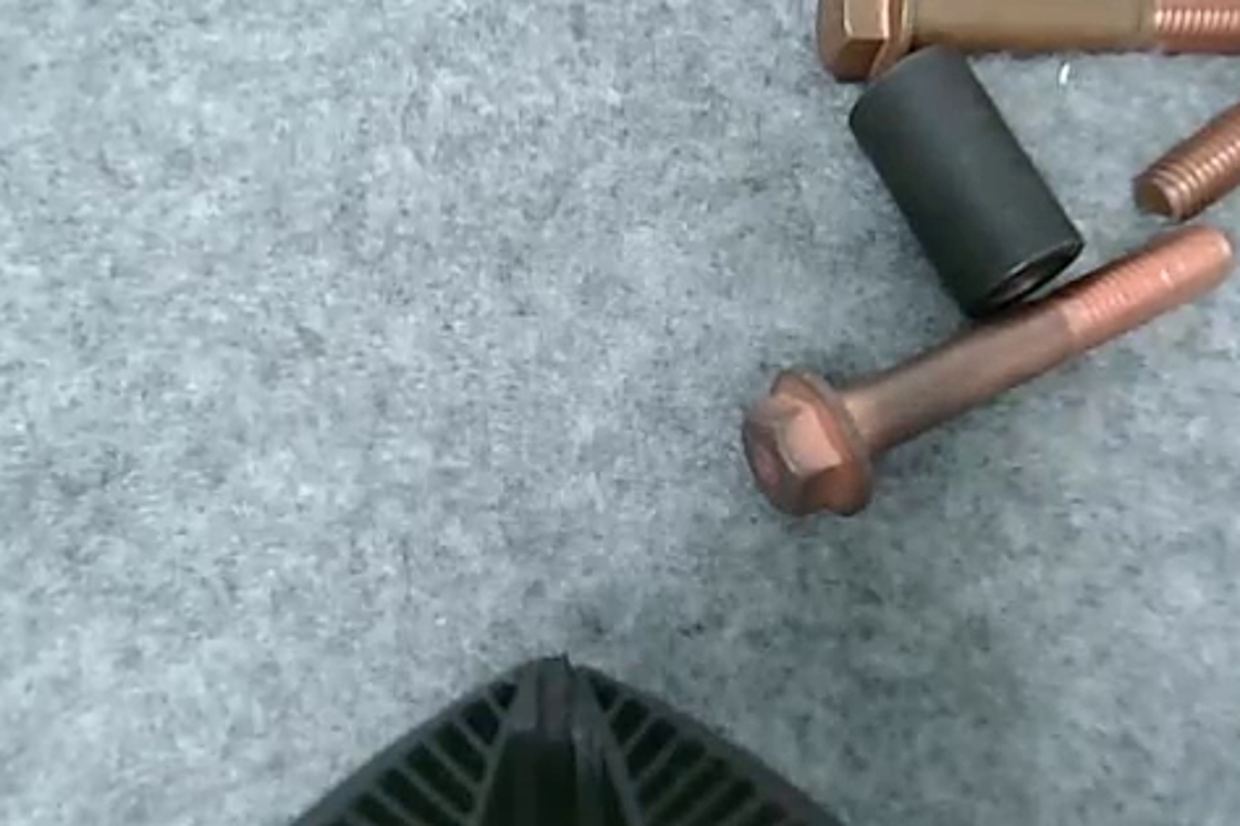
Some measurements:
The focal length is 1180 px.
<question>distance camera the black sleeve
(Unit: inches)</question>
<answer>6.3 inches</answer>
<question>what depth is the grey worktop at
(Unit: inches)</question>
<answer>6.7 inches</answer>
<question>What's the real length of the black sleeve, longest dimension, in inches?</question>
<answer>1.4 inches</answer>
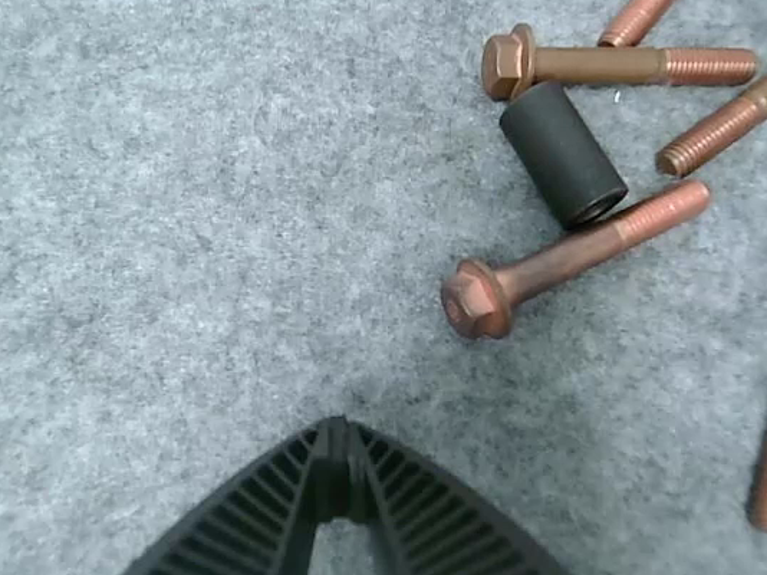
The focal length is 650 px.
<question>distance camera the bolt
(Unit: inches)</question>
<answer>6.2 inches</answer>
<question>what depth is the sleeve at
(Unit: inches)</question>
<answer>6.3 inches</answer>
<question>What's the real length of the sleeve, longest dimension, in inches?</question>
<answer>1.4 inches</answer>
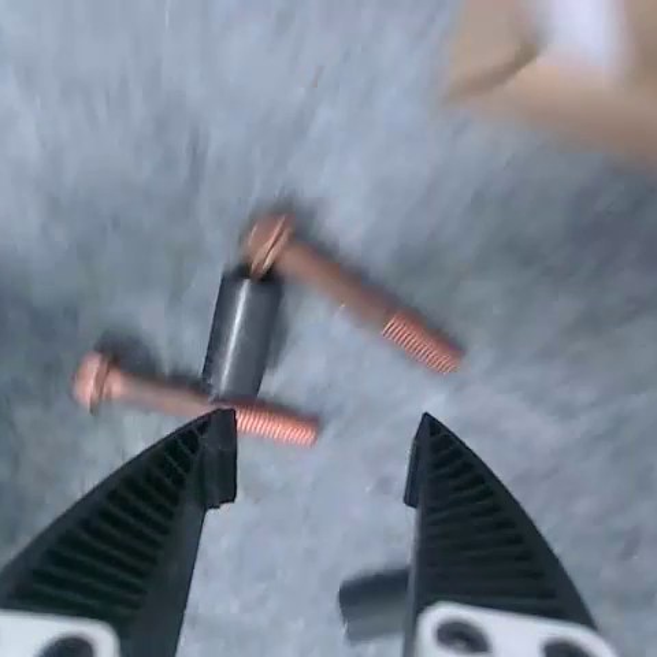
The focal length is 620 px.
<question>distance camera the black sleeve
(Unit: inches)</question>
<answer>6.7 inches</answer>
